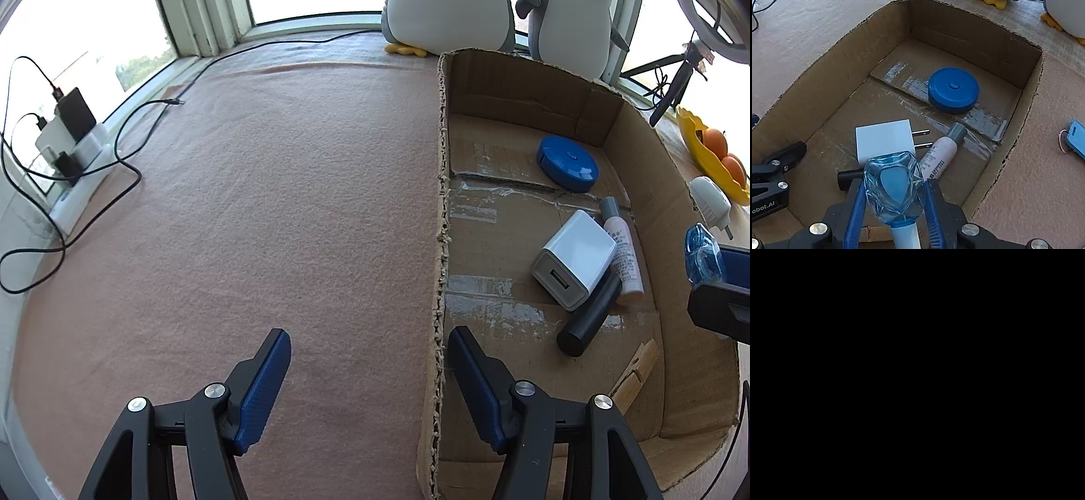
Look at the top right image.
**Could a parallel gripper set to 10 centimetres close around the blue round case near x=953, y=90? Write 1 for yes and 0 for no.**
1

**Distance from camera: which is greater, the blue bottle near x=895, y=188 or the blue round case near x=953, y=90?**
the blue round case

